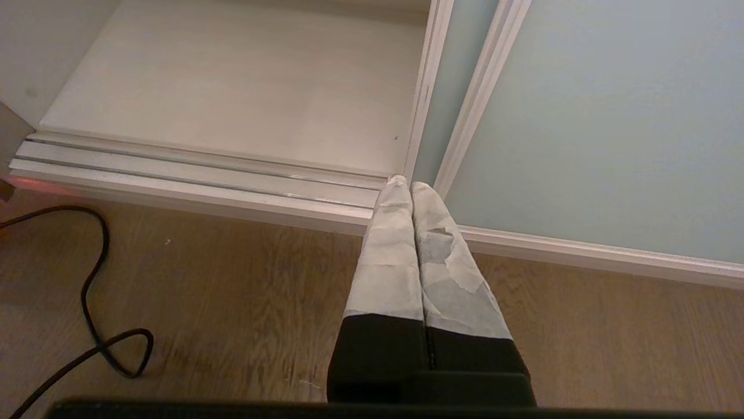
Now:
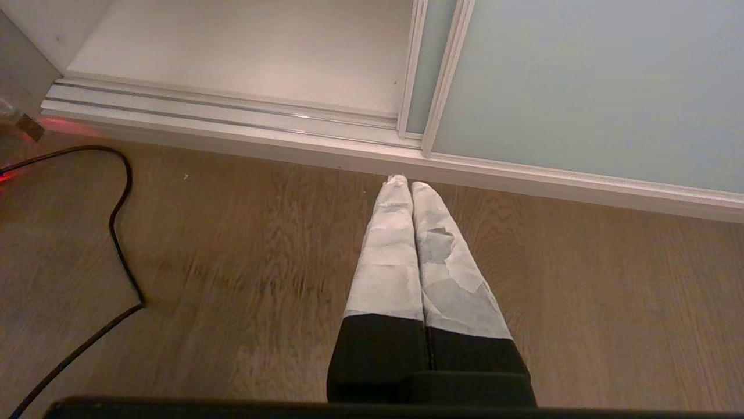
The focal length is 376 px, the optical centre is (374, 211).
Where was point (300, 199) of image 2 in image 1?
[292, 268]
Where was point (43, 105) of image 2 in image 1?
[12, 164]
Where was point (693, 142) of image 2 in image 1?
[727, 223]
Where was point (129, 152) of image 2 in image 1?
[108, 214]
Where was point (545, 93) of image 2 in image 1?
[564, 177]
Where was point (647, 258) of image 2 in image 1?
[670, 335]
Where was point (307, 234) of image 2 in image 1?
[299, 309]
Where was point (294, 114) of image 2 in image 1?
[286, 174]
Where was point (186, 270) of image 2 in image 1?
[165, 352]
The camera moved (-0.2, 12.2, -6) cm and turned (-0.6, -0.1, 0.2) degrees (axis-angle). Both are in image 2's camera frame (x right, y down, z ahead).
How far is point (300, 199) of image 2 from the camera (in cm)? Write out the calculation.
Match in image 1: (292, 268)
Lens distortion: small
With the camera's turn undone = (292, 268) rotated by (0.6, 0.1, -0.2) degrees = (293, 264)
Parallax in y = 264 - 199 = 65 px
Pixels from centre = 264 - 211 = 53 px
Depth = (focal length · move down - pixels from centre · move ahead) / parallax = (376 · 12.2 - 53 · (-6)) / 65 = (4587.2 - (-318)) / 65 = 4905.2 / 65 = 75.5 cm
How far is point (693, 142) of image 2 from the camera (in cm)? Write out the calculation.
Match in image 1: (727, 223)
Lens distortion: small
With the camera's turn undone = (727, 223) rotated by (0.6, 0.1, -0.2) degrees = (728, 218)
Parallax in y = 218 - 142 = 76 px
Pixels from centre = 218 - 211 = 7 px
Depth = (focal length · move down - pixels from centre · move ahead) / parallax = (376 · 12.2 - 7 · (-6)) / 76 = (4587.2 - (-42)) / 76 = 4629.2 / 76 = 60.9 cm
